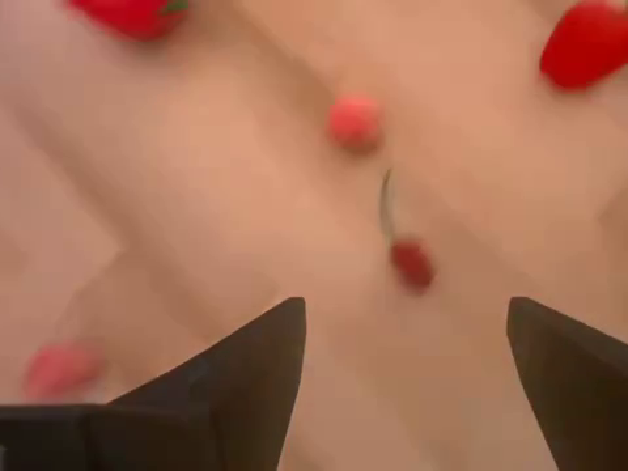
- How much reach is still needed along the approach axis to get level with the red strawberry located at x=592, y=42 (mm)? Just the number.
= 118
- In end-effector terms, how much left/right and up/down until the tool tip points at the red strawberry located at x=592, y=42 (mm)?
= right by 90 / up by 71
- Is the thin stem located at x=386, y=207 on the gripper's line, within 20 millimetres? Write 1 for yes and 0 for no.
= 1
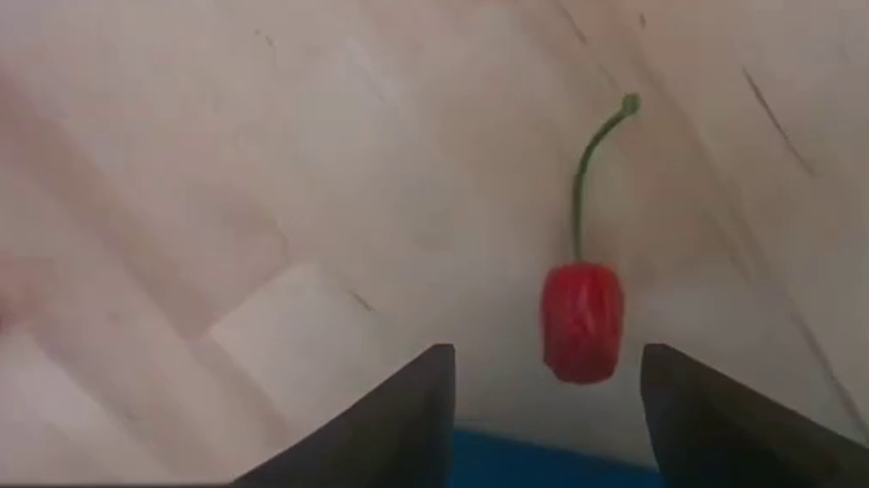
- How much reach is still needed along the approach axis to get level with the green stem located at x=577, y=212 (mm)? Just the number.
= 22
- In end-effector terms, how much left/right and up/down until the tool tip points at the green stem located at x=577, y=212 (mm)?
= right by 5 / up by 24
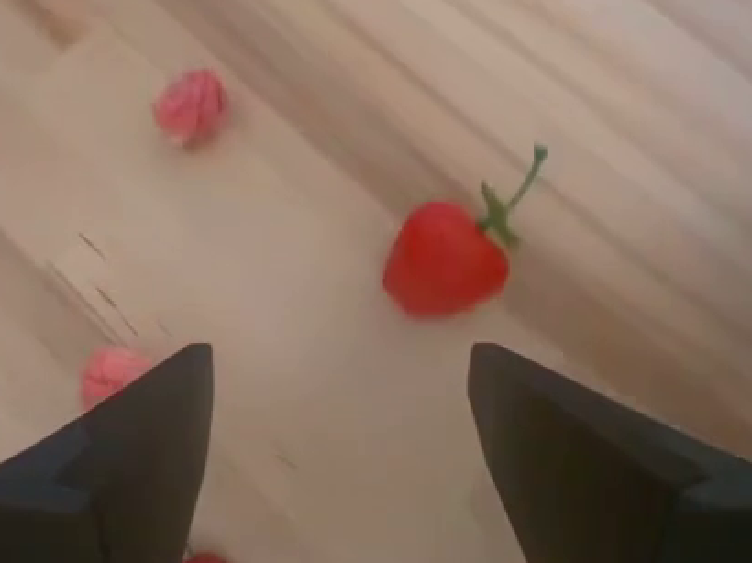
- How much reach is still needed along the approach axis to get level with the red stemmed fruit (mm)? Just the number.
= 94
